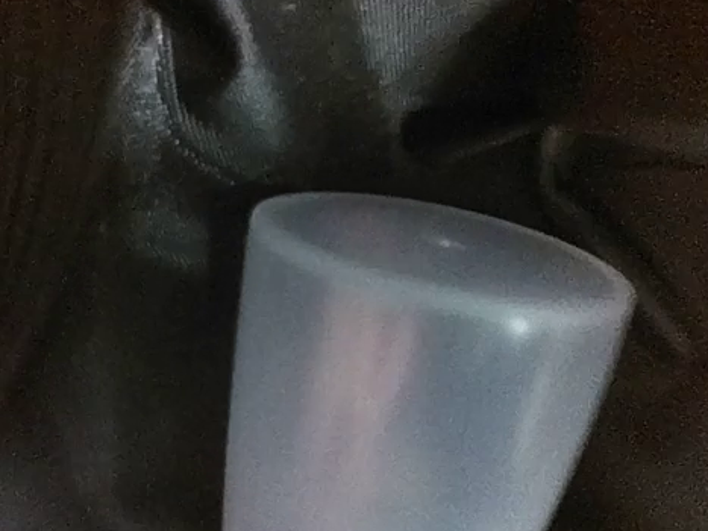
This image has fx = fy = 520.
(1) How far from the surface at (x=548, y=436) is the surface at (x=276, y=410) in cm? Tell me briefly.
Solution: approx 3.2 centimeters
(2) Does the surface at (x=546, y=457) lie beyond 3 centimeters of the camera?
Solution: Yes
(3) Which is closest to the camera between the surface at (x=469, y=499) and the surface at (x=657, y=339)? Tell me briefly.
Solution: The surface at (x=469, y=499) is nearer.
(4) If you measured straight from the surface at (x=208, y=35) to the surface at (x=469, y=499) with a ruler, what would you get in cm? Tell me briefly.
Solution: I'd say 7.8 centimeters.
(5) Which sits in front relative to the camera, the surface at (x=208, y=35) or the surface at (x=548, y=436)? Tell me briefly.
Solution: It looks like the surface at (x=548, y=436) is nearer.
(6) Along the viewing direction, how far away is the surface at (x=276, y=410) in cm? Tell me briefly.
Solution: The surface at (x=276, y=410) sits about 5.9 centimeters away.
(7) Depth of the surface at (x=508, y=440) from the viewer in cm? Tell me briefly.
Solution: I'd estimate 5.2 centimeters.
